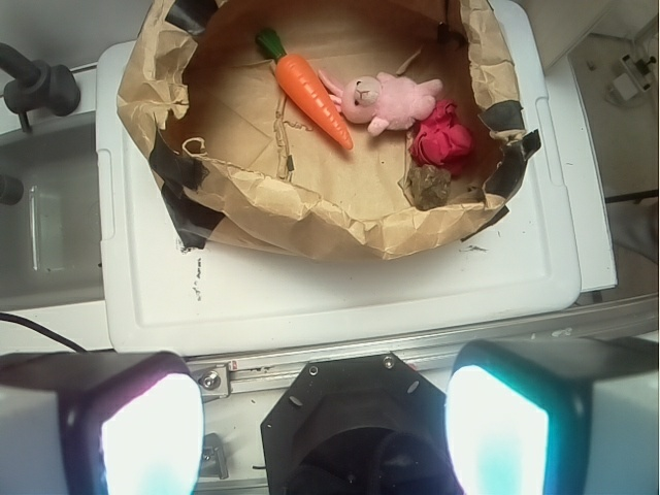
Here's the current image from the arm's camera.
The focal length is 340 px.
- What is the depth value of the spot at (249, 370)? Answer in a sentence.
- From where the picture was taken, the spot at (249, 370) is about 27.3cm away.
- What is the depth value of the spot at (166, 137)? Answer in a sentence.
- From where the picture was taken, the spot at (166, 137) is about 16.4cm away.
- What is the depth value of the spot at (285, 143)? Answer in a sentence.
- From where the picture was taken, the spot at (285, 143) is about 28.2cm away.
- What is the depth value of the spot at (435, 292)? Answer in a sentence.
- From where the picture was taken, the spot at (435, 292) is about 27.4cm away.
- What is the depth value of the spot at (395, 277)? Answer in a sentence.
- From where the picture was taken, the spot at (395, 277) is about 27.6cm away.
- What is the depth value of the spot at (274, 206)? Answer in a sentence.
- From where the picture was taken, the spot at (274, 206) is about 16.8cm away.
